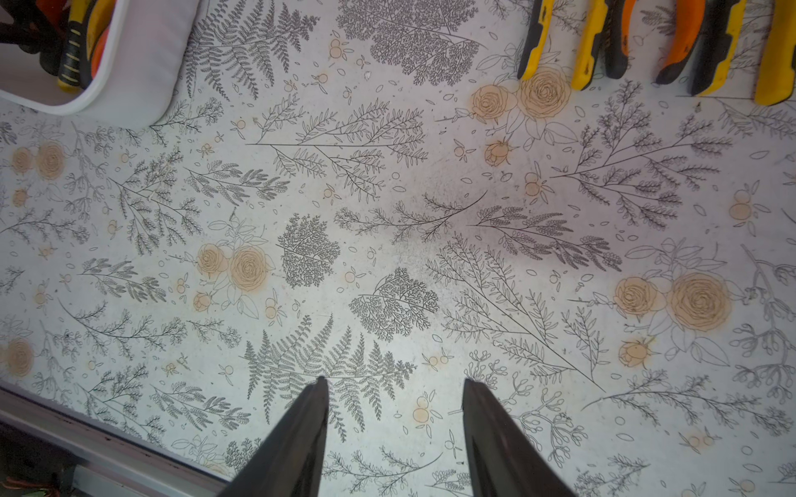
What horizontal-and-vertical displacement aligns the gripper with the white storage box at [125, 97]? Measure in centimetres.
left: 22.4, up: 8.5
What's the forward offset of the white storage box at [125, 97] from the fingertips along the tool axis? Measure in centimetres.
19.5
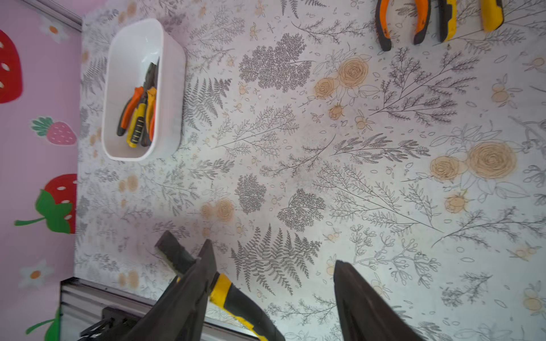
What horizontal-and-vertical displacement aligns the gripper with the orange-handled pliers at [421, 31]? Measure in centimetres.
right: 18.1, up: 12.1
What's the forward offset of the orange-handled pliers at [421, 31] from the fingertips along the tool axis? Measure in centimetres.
21.2
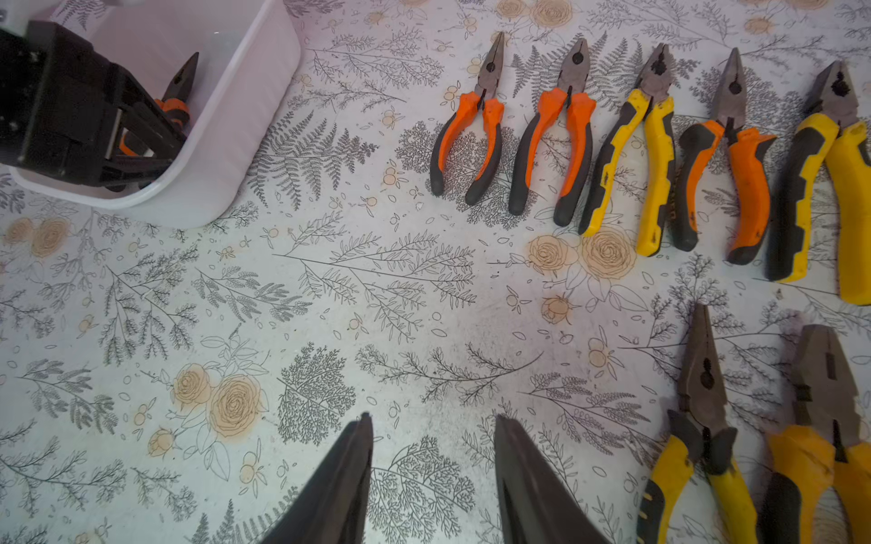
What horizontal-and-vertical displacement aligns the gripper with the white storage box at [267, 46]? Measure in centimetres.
left: 13.9, up: 12.8
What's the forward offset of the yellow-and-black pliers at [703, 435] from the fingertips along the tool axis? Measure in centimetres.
5.6
